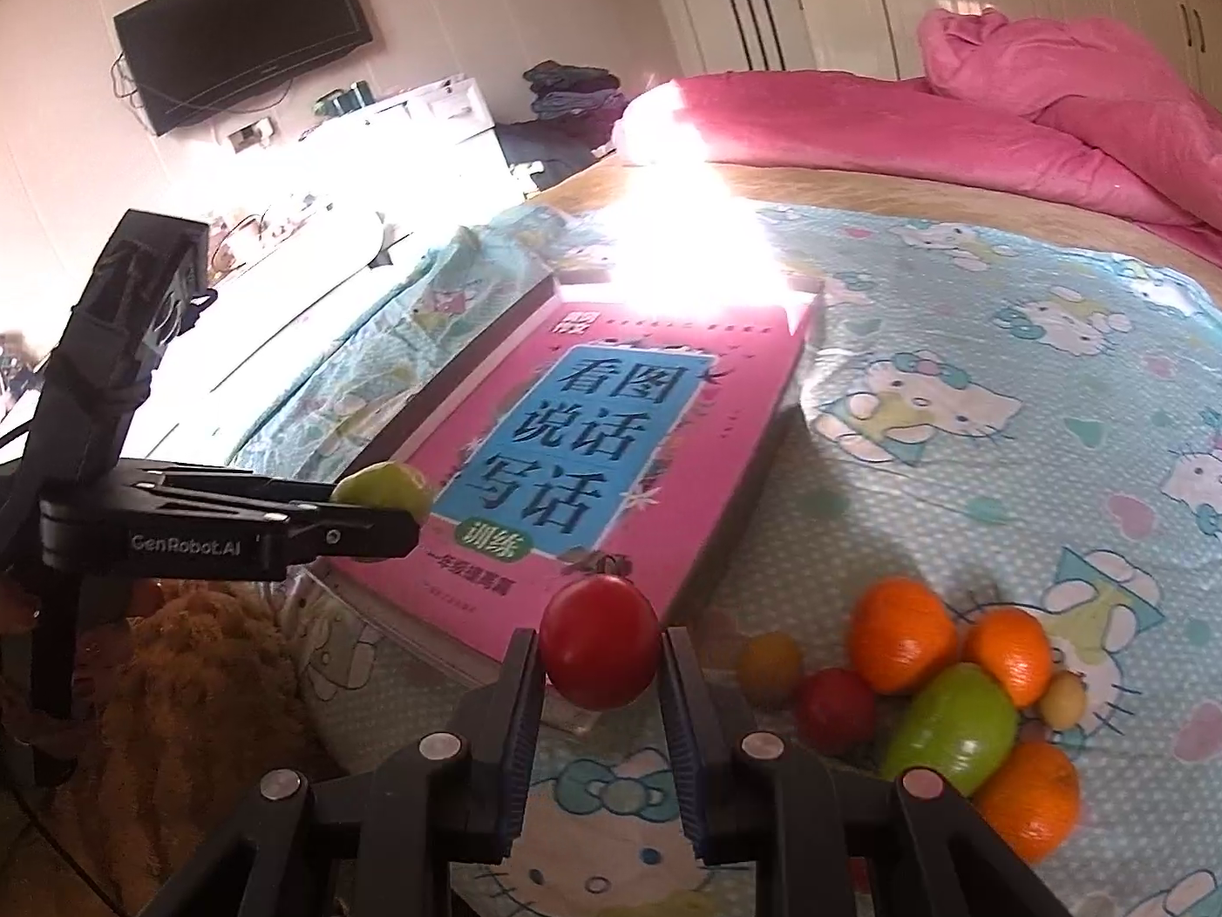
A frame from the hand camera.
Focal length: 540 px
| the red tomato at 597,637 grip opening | 2.6 centimetres |
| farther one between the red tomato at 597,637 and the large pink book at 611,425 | the large pink book |
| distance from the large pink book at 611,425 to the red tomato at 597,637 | 20.5 centimetres |
